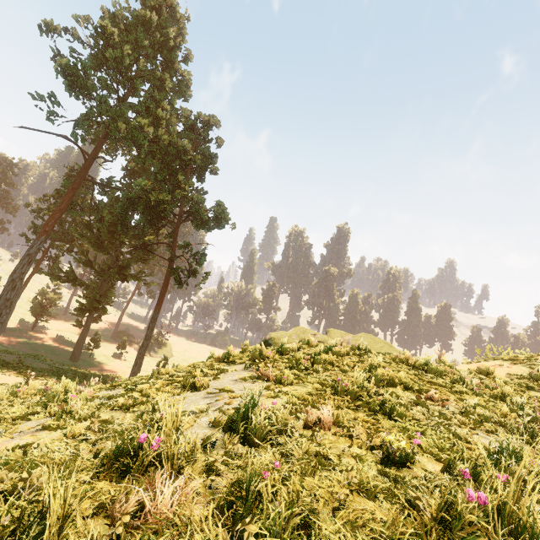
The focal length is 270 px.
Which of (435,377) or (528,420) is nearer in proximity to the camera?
(528,420)

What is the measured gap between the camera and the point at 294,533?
1.31 m

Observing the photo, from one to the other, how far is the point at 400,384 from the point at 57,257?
48.0m

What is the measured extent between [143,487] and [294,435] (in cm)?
150

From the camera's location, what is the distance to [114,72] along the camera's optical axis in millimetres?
25969

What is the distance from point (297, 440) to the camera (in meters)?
2.45

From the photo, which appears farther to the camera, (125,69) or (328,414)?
(125,69)

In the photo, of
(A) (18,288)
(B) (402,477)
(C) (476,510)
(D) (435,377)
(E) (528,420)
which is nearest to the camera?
(C) (476,510)

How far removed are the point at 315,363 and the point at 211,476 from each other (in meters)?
4.95

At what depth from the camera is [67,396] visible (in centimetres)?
495

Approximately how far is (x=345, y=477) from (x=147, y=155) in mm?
30574

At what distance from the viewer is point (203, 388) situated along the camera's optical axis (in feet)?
17.5

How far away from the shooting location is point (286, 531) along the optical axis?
125cm

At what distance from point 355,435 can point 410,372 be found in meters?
4.89

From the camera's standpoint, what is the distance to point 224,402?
4199 mm

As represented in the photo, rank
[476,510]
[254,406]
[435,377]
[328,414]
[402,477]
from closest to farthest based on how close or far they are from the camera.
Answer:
[476,510]
[402,477]
[254,406]
[328,414]
[435,377]

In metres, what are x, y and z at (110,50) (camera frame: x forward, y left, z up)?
(24.33, 14.33, 19.80)

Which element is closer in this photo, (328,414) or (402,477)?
(402,477)

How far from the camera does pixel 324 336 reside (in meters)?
15.0

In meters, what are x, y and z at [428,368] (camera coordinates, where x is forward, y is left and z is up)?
(7.59, -4.44, -2.76)

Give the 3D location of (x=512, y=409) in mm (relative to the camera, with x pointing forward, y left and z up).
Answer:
(5707, -5127, -2952)

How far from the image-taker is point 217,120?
30094 millimetres

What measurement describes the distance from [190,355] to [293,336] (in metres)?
55.2
